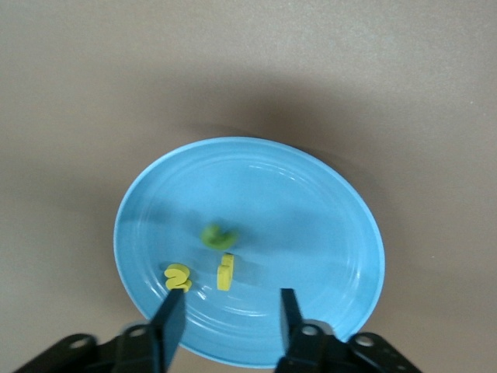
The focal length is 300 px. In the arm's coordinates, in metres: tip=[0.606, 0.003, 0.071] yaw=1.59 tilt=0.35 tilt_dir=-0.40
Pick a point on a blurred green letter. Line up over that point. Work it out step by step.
Blurred green letter: at (217, 234)
Spot straight below the gripper: (251, 233)
Error right in the picture ≈ -0.026 m
Error up in the picture ≈ -0.001 m
Picture right, in the arm's axes = (cos(yaw), sin(yaw)) = (cos(1.59), sin(1.59)) = (-0.019, 1.000)
Picture up, in the arm's axes = (-sin(yaw), cos(yaw)) = (-1.000, -0.019)
Move = error right × picture right + error up × picture up = -0.026 × (-0.019, 1.000) + (-0.001) × (-1.000, -0.019) = (0.001, -0.026) m
New position = tip + move = (0.606, 0.003) + (0.001, -0.026) = (0.607, -0.023) m
Length of the move = √(0.001² + (-0.026)²) = 0.026 m
Already lined up (within 0.02 m)? 0.026 ≥ 0.02, so no
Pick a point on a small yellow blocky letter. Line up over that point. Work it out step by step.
Small yellow blocky letter: at (226, 273)
Spot straight below the gripper: (251, 233)
Error right in the picture ≈ -0.017 m
Error up in the picture ≈ -0.026 m
Picture right, in the arm's axes = (cos(yaw), sin(yaw)) = (cos(1.59), sin(1.59)) = (-0.019, 1.000)
Picture up, in the arm's axes = (-sin(yaw), cos(yaw)) = (-1.000, -0.019)
Move = error right × picture right + error up × picture up = -0.017 × (-0.019, 1.000) + (-0.026) × (-1.000, -0.019) = (0.026, -0.017) m
New position = tip + move = (0.606, 0.003) + (0.026, -0.017) = (0.632, -0.014) m
Length of the move = √(0.026² + (-0.017)²) = 0.031 m
Already lined up (within 0.02 m)? 0.031 ≥ 0.02, so no
